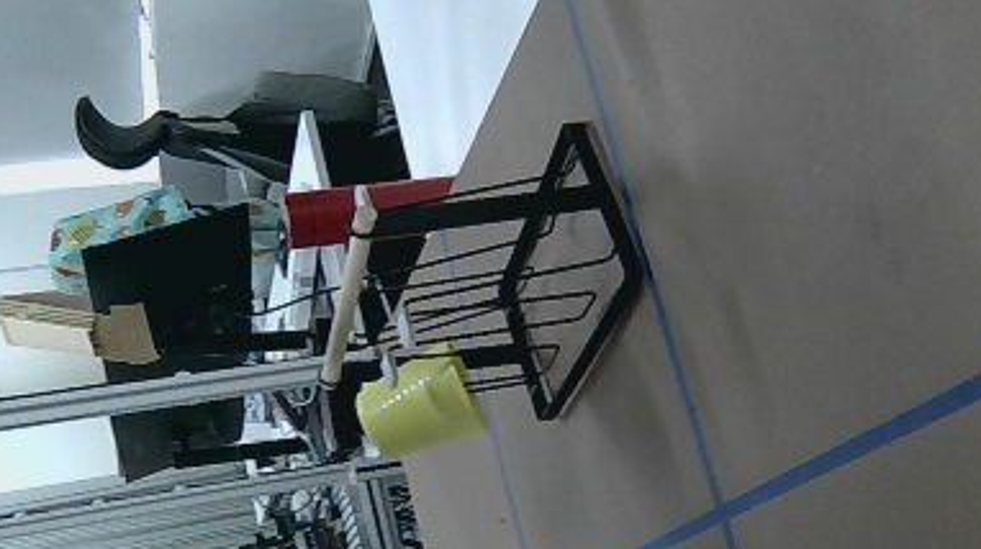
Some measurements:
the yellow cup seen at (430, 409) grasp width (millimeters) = 83
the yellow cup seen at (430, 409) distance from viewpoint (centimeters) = 88
